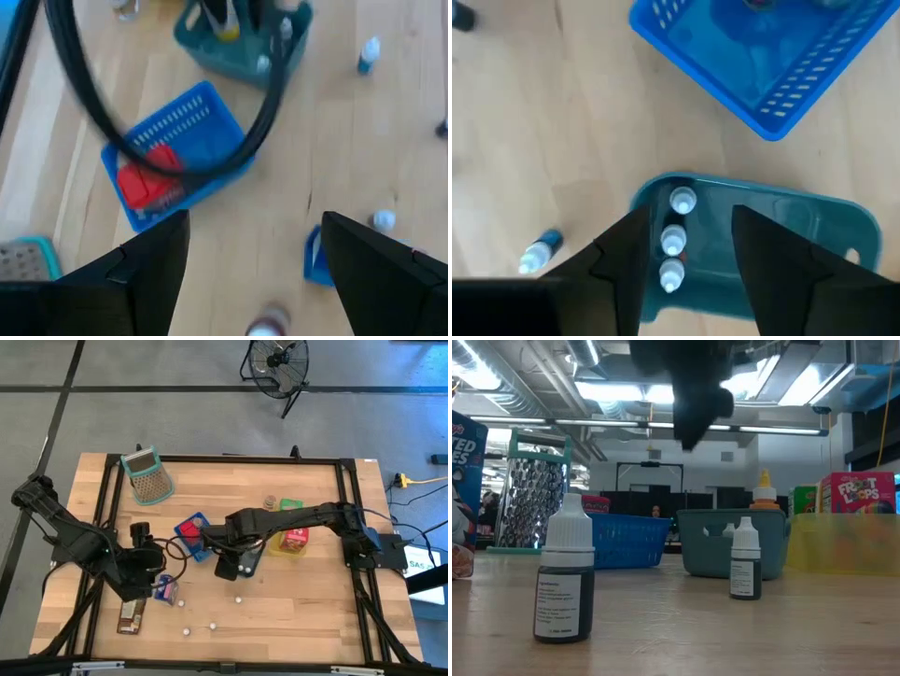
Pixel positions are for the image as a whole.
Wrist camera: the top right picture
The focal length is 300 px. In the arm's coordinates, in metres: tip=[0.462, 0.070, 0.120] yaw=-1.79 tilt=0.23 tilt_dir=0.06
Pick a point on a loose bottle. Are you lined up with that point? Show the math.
Loose bottle: pixel (542, 250)
Where the gripper would land: (690, 167)
Error right in the image ≈ -0.108 m
Error up in the image ≈ -0.058 m
Image right, in the arm's axes = (cos(yaw), sin(yaw)) = (cos(-1.79), sin(-1.79)) = (-0.217, -0.976)
Image up, in the arm's axes = (-sin(yaw), cos(yaw)) = (0.976, -0.217)
Move = error right × image right + error up × image up = -0.108 × (-0.217, -0.976) + (-0.058) × (0.976, -0.217) = (-0.033, 0.118) m
New position = tip + move = (0.462, 0.070) + (-0.033, 0.118) = (0.429, 0.188) m
Length of the move = √((-0.033)² + 0.118²) = 0.123 m
Lined up (within 0.02 m)? 0.123 ≥ 0.02, so no
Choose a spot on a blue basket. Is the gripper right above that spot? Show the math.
Blue basket: pixel (780, 84)
Where the gripper would land: (690, 167)
Error right in the image ≈ 0.064 m
Error up in the image ≈ 0.062 m
Image right, in the arm's axes = (cos(yaw), sin(yaw)) = (cos(-1.79), sin(-1.79)) = (-0.217, -0.976)
Image up, in the arm's axes = (-sin(yaw), cos(yaw)) = (0.976, -0.217)
Move = error right × image right + error up × image up = 0.064 × (-0.217, -0.976) + 0.062 × (0.976, -0.217) = (0.047, -0.076) m
New position = tip + move = (0.462, 0.070) + (0.047, -0.076) = (0.509, -0.006) m
Length of the move = √(0.047² + (-0.076)²) = 0.089 m
Lined up (within 0.02 m)? 0.089 ≥ 0.02, so no
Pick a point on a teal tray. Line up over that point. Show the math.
Teal tray: pixel (854, 233)
Where the gripper would land: (690, 167)
Error right in the image ≈ 0.109 m
Error up in the image ≈ -0.038 m
Image right, in the arm's axes = (cos(yaw), sin(yaw)) = (cos(-1.79), sin(-1.79)) = (-0.217, -0.976)
Image up, in the arm's axes = (-sin(yaw), cos(yaw)) = (0.976, -0.217)
Move = error right × image right + error up × image up = 0.109 × (-0.217, -0.976) + (-0.038) × (0.976, -0.217) = (-0.061, -0.098) m
New position = tip + move = (0.462, 0.070) + (-0.061, -0.098) = (0.401, -0.028) m
Length of the move = √((-0.061)² + (-0.098)²) = 0.115 m
Lined up before moving (within 0.02 m)? 0.115 ≥ 0.02, so no
